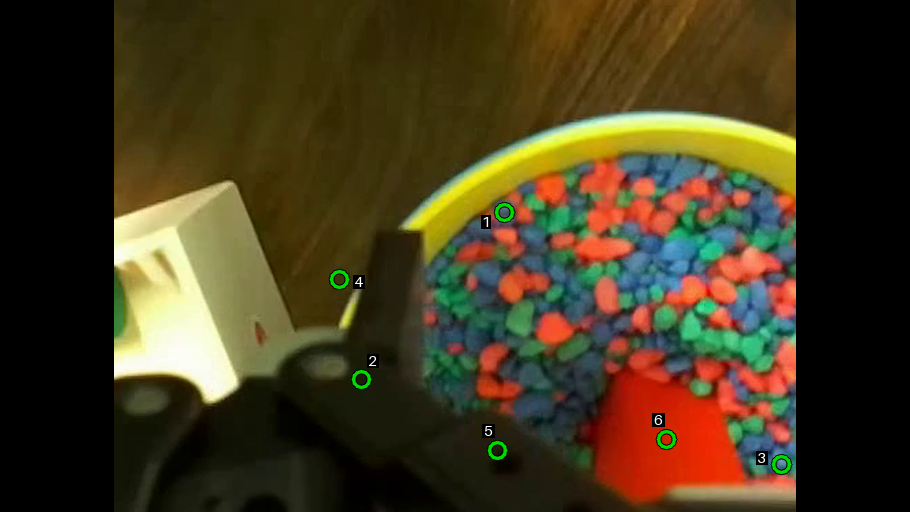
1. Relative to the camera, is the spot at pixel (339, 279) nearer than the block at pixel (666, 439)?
No
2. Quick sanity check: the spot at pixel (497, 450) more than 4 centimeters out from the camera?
Yes
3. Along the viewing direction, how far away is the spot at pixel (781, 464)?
About 28.6 centimeters
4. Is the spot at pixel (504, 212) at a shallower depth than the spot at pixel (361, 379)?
No
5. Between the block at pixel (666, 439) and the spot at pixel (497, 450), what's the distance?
About 17.9 centimeters
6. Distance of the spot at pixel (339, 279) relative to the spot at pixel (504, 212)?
About 8.2 centimeters
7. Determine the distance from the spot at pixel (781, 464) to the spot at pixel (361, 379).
About 20.4 centimeters
